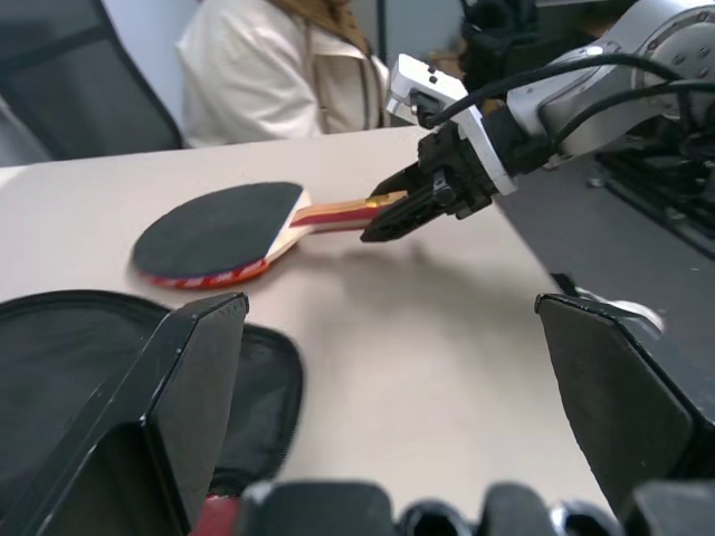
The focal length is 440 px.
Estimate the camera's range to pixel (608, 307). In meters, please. 0.083
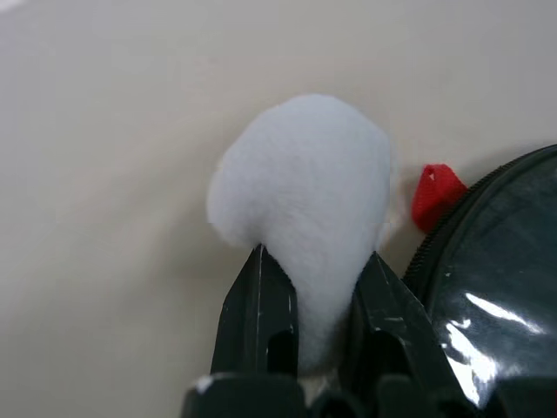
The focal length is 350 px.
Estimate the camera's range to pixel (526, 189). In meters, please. 0.123
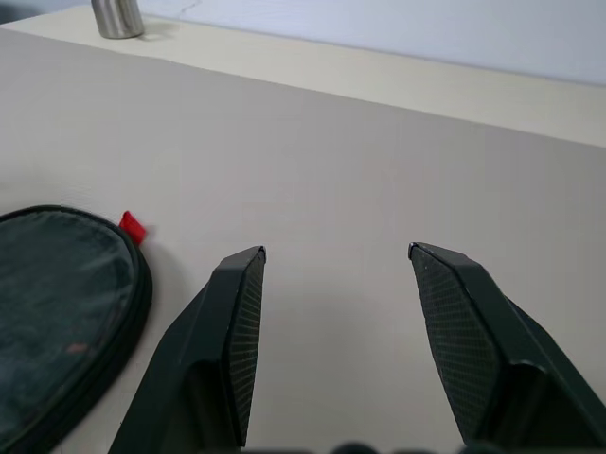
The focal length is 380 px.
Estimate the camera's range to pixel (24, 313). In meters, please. 0.209
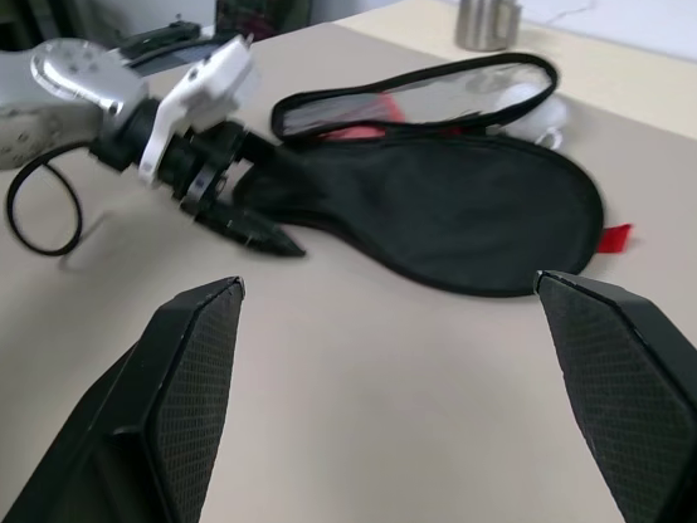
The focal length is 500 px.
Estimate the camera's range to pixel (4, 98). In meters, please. 0.272
